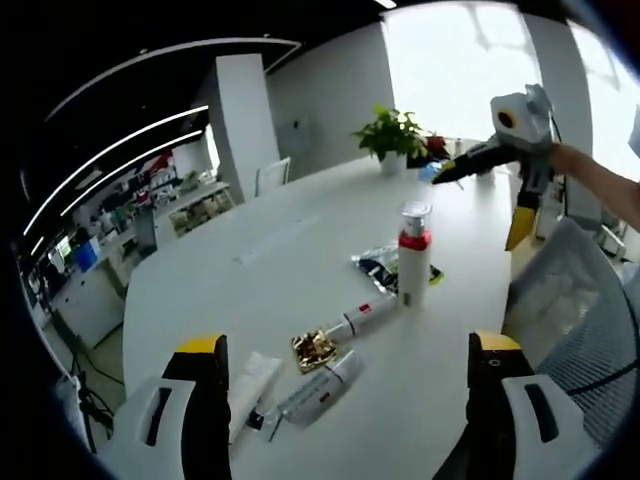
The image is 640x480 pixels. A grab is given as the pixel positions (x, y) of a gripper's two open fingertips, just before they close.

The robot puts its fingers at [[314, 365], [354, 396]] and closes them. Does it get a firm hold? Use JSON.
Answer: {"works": true}

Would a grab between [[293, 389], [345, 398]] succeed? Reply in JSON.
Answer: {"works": true}

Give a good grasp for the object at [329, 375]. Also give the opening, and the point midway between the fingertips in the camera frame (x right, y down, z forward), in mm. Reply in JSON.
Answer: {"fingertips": [[311, 376], [340, 401]], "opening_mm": 52, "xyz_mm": [-19, 174, 215]}

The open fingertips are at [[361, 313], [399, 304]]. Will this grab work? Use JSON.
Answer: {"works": false, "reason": "too_narrow"}

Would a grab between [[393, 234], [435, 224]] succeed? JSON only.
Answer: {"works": true}

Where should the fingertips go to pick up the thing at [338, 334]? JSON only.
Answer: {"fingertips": [[387, 232], [442, 226]]}

